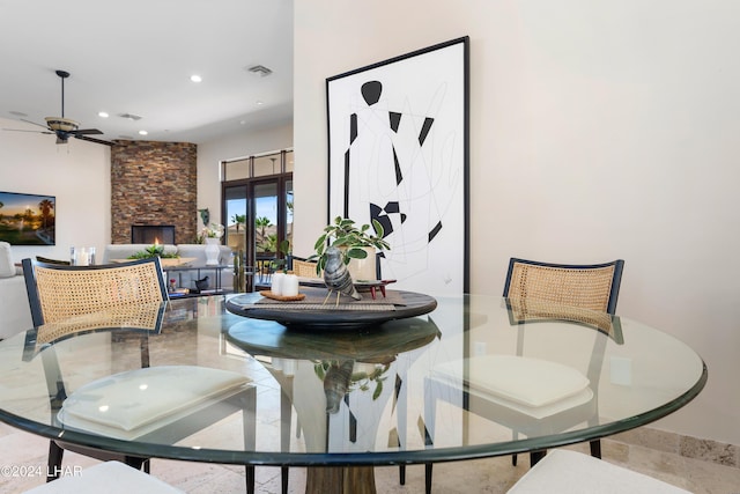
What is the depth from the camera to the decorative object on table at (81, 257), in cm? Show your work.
Edge pixels: (70, 256), (95, 256)
Real size across the view ≈ 19.8 cm
Size in the image = 95 - 70 = 25 px
Focal length ≈ 410 px
Distance = focal length * real size / size in the image = 410 * 19.8 / 25 = 324.7 cm
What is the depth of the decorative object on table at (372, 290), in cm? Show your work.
Edge pixels: (353, 283), (395, 282)
Real size across the view ≈ 13.5 cm
Size in the image = sqrt((395 - 353)^2 + (283 - 282)^2) = 42 px
Distance = focal length * real size / size in the image = 410 * 13.5 / 42 = 131.8 cm
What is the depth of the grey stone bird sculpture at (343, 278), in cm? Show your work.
Edge pixels: (328, 247), (339, 302)
Real size across the view ≈ 15.9 cm
Size in the image = sqrt((339 - 328)^2 + (302 - 247)^2) = 56 px
Distance = focal length * real size / size in the image = 410 * 15.9 / 56 = 116.4 cm
